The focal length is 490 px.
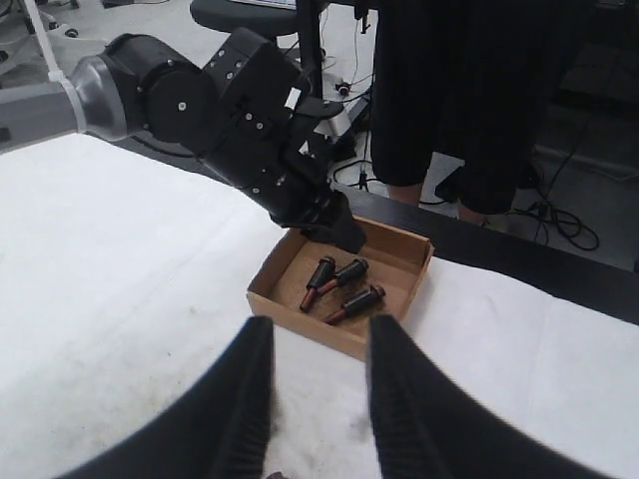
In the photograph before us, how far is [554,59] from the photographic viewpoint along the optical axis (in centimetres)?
89.1

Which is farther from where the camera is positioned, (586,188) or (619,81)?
(619,81)

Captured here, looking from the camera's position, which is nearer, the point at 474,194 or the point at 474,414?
the point at 474,414

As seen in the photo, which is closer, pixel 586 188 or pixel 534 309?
pixel 534 309

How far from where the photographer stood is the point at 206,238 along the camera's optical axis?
2.051ft

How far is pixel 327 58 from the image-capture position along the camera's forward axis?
2446 millimetres

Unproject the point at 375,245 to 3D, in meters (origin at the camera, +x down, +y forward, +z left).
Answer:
(0.034, 0.589, -0.068)

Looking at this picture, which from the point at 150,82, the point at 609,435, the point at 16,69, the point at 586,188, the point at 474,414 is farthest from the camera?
the point at 16,69

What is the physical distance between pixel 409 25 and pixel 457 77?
0.528ft

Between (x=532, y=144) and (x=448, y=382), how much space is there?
3.553ft

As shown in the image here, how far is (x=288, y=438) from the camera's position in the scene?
0.44m

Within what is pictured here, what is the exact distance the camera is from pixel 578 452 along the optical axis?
42.3cm

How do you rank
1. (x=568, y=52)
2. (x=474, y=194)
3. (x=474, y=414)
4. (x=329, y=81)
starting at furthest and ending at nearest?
(x=329, y=81) → (x=474, y=194) → (x=568, y=52) → (x=474, y=414)

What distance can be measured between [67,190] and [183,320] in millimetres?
310

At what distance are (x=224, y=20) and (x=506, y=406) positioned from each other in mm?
1779

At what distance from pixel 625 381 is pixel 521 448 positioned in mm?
492

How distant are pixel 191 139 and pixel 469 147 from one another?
0.86 meters

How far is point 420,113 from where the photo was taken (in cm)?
108.6

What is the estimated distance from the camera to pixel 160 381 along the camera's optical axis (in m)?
0.49

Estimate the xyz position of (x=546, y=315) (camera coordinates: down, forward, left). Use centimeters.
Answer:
(10.4, 52.0, -23.9)

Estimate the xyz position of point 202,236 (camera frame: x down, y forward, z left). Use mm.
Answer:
(24, 629, 151)

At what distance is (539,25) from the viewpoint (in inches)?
33.05

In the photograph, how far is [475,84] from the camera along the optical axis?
0.97 metres
